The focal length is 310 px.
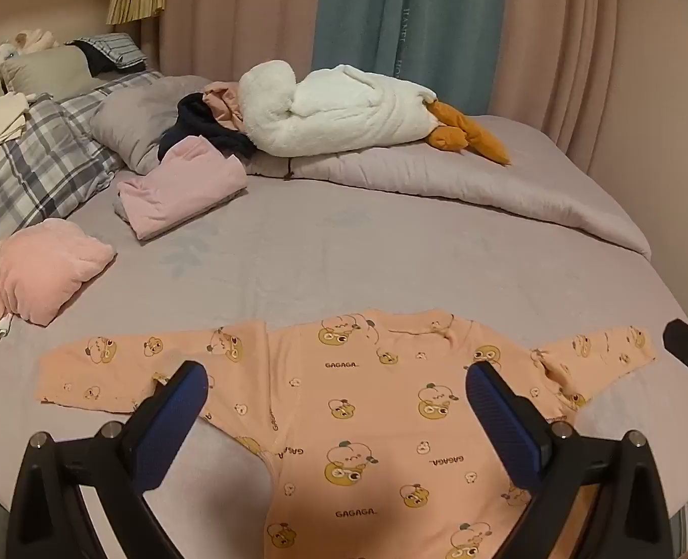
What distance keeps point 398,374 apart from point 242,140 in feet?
1.861

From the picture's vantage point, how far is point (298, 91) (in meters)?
0.579

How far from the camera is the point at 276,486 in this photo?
0.703ft

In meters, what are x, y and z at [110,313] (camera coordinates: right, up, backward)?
(-0.318, -0.048, -0.332)

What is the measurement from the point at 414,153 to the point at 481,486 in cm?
65.7

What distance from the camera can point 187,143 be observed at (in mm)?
546

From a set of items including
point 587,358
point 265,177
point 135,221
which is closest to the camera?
point 587,358

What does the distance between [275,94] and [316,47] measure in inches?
32.35

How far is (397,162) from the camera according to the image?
0.634m

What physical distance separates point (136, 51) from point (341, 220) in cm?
125.1

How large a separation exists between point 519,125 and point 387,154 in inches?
35.12

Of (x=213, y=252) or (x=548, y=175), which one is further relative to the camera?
(x=548, y=175)

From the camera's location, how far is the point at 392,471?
0.772 ft

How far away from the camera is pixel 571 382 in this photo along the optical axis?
27.8 centimetres

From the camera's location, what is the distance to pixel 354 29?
97.5 centimetres

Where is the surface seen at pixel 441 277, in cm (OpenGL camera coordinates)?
(14.9, 0.3, -45.4)

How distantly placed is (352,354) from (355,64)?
1.237m

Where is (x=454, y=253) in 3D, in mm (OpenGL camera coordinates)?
(188, 44, -504)

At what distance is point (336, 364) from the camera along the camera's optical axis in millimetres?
321

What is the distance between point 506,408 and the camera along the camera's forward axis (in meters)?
0.078

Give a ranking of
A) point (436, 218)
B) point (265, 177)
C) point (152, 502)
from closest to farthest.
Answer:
point (152, 502) < point (436, 218) < point (265, 177)

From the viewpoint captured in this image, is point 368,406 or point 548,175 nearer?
point 368,406

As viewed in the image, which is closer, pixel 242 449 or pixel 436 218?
pixel 242 449
